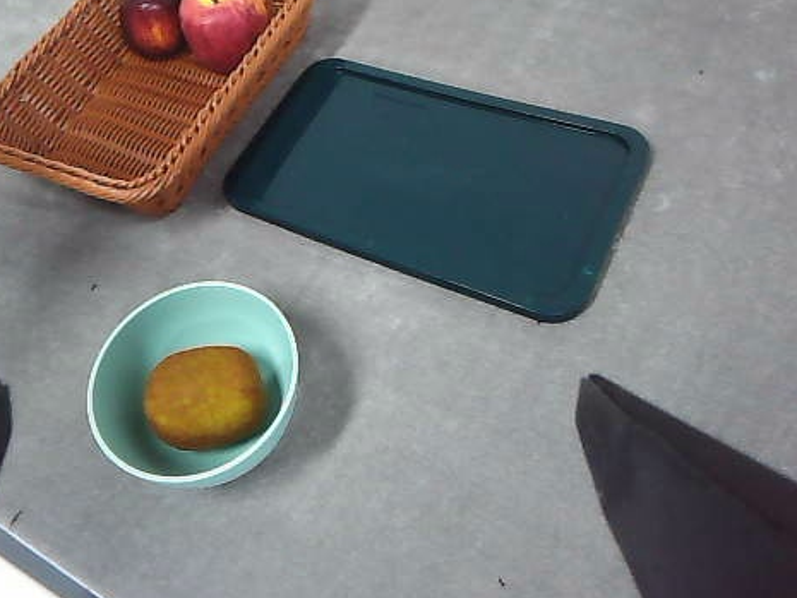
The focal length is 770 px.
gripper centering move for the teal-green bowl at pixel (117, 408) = 3.9 inches to the left, 7.4 inches down
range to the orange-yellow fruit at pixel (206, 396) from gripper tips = 12.5 inches
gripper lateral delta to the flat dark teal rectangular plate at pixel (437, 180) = 4.0 inches to the right
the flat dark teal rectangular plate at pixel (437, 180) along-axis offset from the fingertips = 16.1 inches
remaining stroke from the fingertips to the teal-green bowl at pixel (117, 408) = 10.4 inches
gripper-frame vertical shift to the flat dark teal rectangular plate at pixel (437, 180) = 3.9 inches down
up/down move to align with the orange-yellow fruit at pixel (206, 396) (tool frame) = 6.9 inches down
